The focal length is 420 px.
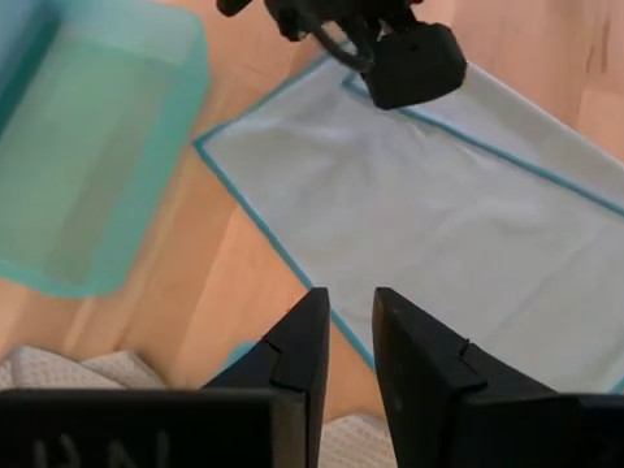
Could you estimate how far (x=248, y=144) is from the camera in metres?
0.40

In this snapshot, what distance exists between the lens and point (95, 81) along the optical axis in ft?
1.36

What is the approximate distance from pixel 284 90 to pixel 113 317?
0.26 meters

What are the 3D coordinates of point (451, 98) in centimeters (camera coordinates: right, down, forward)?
(13.6, -13.3, 41.0)

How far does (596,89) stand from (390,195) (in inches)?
9.35

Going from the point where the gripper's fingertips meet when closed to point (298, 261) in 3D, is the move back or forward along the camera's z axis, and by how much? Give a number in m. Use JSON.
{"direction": "forward", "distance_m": 0.259}

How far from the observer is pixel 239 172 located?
0.39 m

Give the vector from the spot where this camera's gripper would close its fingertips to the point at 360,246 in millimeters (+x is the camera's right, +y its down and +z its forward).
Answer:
(32, -9, 262)

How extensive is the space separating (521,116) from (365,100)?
15.1 centimetres

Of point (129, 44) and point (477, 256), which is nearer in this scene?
point (477, 256)

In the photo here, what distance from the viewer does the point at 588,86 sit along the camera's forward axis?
412 mm

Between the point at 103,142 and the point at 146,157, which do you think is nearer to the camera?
the point at 146,157

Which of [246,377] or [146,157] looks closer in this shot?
[246,377]

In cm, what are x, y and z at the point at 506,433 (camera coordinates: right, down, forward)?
(2.2, 2.2, 4.7)

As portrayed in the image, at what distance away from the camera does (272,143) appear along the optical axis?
39.8 cm

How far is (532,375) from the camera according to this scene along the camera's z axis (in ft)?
1.12

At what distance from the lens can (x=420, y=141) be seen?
398 mm

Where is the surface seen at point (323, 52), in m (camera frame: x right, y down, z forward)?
(0.011, -0.182, 0.424)

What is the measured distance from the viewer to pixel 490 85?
412 mm

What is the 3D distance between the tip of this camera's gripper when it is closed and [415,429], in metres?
0.04

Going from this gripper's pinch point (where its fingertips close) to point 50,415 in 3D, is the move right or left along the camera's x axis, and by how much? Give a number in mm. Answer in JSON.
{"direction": "left", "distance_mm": 33}

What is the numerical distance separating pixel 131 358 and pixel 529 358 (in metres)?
0.33

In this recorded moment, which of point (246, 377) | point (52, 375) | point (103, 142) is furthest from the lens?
point (103, 142)

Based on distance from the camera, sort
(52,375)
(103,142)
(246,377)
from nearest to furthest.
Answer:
1. (246,377)
2. (52,375)
3. (103,142)

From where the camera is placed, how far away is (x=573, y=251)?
14.53 inches

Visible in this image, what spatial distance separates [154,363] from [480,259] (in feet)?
0.96

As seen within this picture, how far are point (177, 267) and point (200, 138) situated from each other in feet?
0.41
